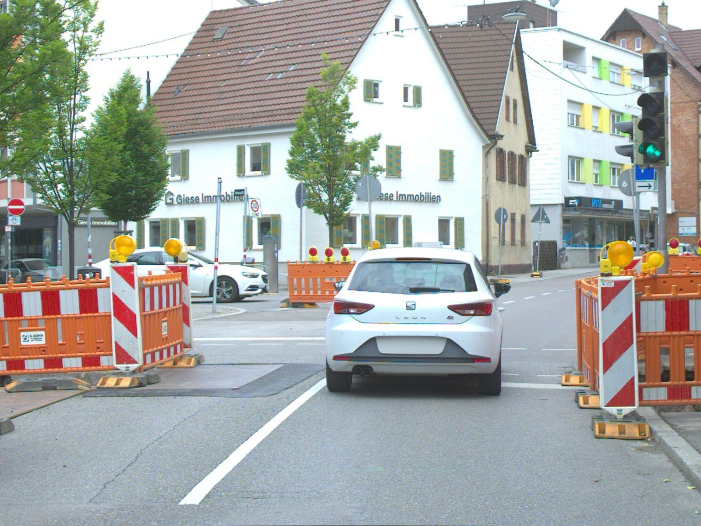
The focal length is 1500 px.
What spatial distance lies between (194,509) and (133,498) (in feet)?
1.86

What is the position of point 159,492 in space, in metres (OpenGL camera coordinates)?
(-1.16, -1.39, -9.14)

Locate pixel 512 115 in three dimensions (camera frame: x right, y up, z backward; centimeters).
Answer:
(683, 617, -6339)

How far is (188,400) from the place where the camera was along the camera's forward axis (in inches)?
559

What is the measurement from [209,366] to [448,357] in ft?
16.1

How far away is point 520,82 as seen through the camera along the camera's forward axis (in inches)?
2593

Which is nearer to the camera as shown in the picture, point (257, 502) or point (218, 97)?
point (257, 502)

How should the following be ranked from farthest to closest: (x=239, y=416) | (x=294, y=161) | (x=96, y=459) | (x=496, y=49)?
1. (x=496, y=49)
2. (x=294, y=161)
3. (x=239, y=416)
4. (x=96, y=459)

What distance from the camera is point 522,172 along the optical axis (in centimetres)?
6619

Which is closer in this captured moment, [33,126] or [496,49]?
[33,126]

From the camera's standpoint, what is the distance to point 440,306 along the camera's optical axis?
1388 cm

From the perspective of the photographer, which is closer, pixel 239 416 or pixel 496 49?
pixel 239 416

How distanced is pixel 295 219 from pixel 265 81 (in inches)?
253

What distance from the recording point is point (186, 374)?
54.9 feet

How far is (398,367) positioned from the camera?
45.3 ft

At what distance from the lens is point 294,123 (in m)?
51.2

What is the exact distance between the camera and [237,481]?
9.63 metres

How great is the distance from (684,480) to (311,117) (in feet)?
137

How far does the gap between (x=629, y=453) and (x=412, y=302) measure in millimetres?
3073

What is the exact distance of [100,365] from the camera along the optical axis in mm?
15648

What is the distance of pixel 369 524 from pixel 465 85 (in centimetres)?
4895

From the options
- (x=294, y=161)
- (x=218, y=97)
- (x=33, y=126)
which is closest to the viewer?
(x=33, y=126)

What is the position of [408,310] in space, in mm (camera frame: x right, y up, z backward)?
(533, -440, -13882)
